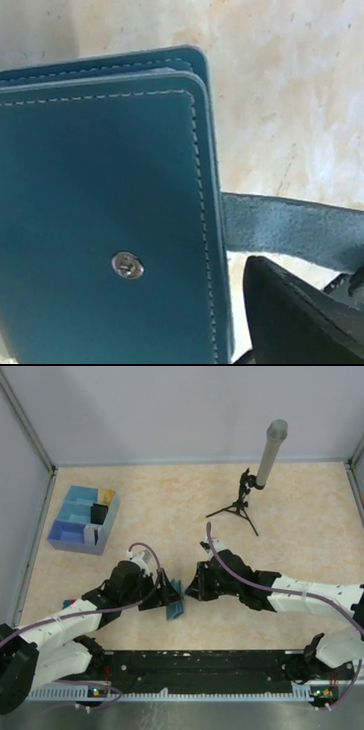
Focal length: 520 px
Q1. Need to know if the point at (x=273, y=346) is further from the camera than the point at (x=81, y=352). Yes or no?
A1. no

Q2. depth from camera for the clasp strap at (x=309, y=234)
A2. around 0.138 meters

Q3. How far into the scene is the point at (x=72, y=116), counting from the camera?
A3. around 0.120 meters

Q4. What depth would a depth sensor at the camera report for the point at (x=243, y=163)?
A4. around 0.261 meters

